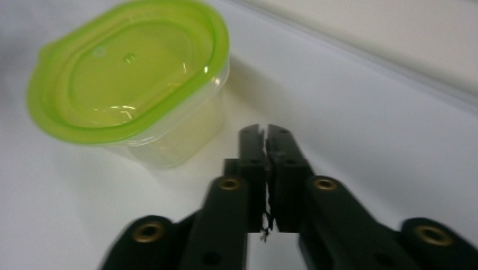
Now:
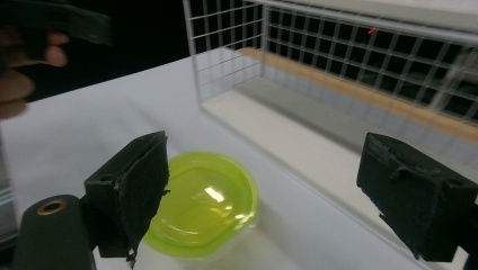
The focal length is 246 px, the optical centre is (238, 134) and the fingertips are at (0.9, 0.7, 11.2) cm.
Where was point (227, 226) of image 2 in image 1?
[174, 89]
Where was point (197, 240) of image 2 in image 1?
[129, 117]
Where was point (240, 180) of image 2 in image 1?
[200, 23]
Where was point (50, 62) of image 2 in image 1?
out of view
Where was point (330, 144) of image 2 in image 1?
out of view
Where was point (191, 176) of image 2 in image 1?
[127, 34]
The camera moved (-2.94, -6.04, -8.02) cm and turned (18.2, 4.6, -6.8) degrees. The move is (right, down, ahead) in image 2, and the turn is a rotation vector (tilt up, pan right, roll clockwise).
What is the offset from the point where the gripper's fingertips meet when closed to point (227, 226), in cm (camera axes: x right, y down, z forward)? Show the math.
In image 1: (174, 89)
Lens distortion: small
With the camera's turn undone = (174, 89) rotated by (-18.2, -4.6, 6.8) degrees = (154, 159)
Shift in x = 154 - 227 = -73 px
Pixels from centre = 154 - 238 = -84 px
Depth = (focal length * move right - pixels from centre * move ahead) / shift = (246 * (-2.94) - (-84) * (-8.02)) / (-73) = (-723.24 - 673.68) / (-73) = -1396.92 / (-73) = 19.1 cm
Right of the camera = (x - centre x) * depth / focal length = (227 - 238) * 19.1 / 246 = -0.9 cm
Down from the camera = (y - centre y) * depth / focal length = (226 - 134) * 19.1 / 246 = 7.1 cm
Offset = (right, down, depth) - fingertips = (-0.9, 7.1, 19.1) - (0.9, 0.7, 11.2) = (-1.8, 6.4, 7.9) cm
Is that point where the fingertips would close? no
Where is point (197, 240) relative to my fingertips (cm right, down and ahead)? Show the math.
In image 1: (129, 117)
Lens distortion: small
With the camera's turn undone = (129, 117) rotated by (-18.2, -4.6, 6.8) degrees = (100, 182)
Shift in x = 100 - 197 = -97 px
Pixels from centre = 100 - 238 = -138 px
Depth = (focal length * move right - pixels from centre * move ahead) / shift = (246 * (-2.94) - (-138) * (-8.02)) / (-97) = (-723.24 - 1106.76) / (-97) = -1830 / (-97) = 18.9 cm
Right of the camera = (x - centre x) * depth / focal length = (197 - 238) * 18.9 / 246 = -3.1 cm
Down from the camera = (y - centre y) * depth / focal length = (240 - 134) * 18.9 / 246 = 8.1 cm
Offset = (right, down, depth) - fingertips = (-3.1, 8.1, 18.9) - (0.9, 0.7, 11.2) = (-4.0, 7.4, 7.7) cm
Is that point where the fingertips would close? no
